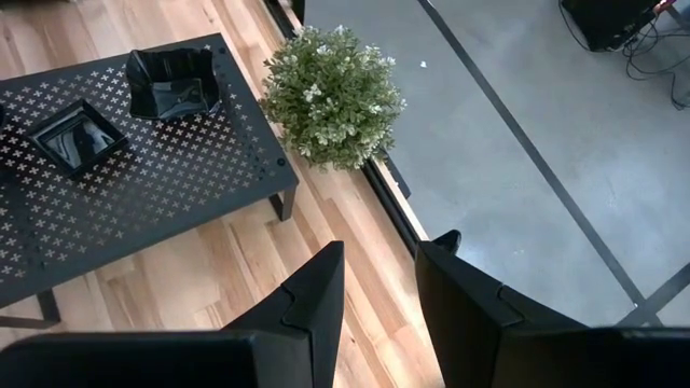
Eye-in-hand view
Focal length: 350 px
Operator: how much further forward from fingertips to the glossy black wavy-rimmed mini plate at (170, 79)
I need it in meters.
Robot: 0.325
Operator: How far above or below the gripper's pointing line is the glossy black wavy-rimmed mini plate at (170, 79) in the wrist camera image, in meters? Positive means down.
Robot: -0.040
Operator: Left or right: which way must the jaws travel to line up with the glossy black wavy-rimmed mini plate at (170, 79)?
Robot: left
